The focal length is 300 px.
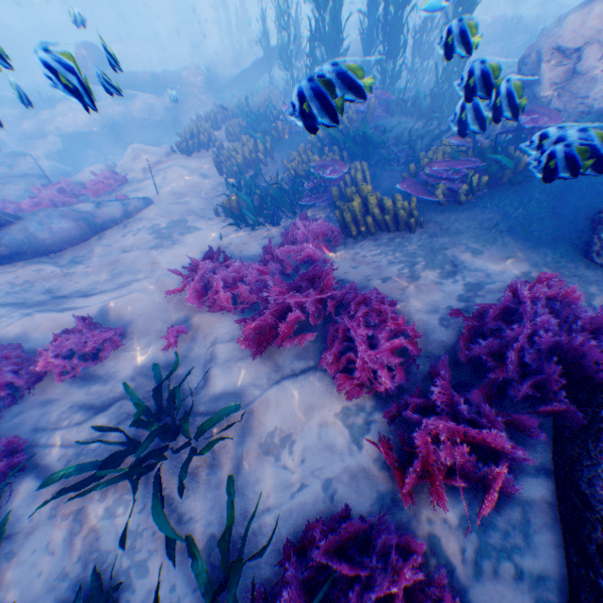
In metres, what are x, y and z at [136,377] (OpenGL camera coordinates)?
(-2.42, -1.11, -4.42)

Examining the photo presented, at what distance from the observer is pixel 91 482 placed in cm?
324

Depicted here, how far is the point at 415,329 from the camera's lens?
3.71 m

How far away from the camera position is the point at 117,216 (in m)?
7.98

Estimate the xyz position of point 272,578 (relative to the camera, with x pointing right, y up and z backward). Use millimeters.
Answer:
(-244, -2357, -2561)

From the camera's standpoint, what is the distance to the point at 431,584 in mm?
2154

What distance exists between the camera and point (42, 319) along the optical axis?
5469mm

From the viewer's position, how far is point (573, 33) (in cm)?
680

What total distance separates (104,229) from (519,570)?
9509mm

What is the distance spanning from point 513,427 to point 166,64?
38885 mm

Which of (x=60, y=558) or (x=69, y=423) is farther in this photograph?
(x=69, y=423)

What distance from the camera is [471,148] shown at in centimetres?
646

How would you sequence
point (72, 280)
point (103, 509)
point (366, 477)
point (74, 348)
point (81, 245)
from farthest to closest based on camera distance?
1. point (81, 245)
2. point (72, 280)
3. point (74, 348)
4. point (103, 509)
5. point (366, 477)

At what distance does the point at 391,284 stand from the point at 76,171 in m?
22.3

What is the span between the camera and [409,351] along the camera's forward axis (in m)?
3.42

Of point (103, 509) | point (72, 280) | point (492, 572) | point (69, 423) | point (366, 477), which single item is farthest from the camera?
point (72, 280)

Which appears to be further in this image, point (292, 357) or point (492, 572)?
point (292, 357)

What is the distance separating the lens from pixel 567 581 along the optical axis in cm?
208

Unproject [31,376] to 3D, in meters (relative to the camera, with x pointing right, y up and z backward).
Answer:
(-3.94, -1.09, -4.41)

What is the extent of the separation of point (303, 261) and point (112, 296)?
12.5 ft

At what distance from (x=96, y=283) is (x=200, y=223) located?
9.11ft

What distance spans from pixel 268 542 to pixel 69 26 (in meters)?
66.3

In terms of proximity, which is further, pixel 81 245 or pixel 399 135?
pixel 399 135
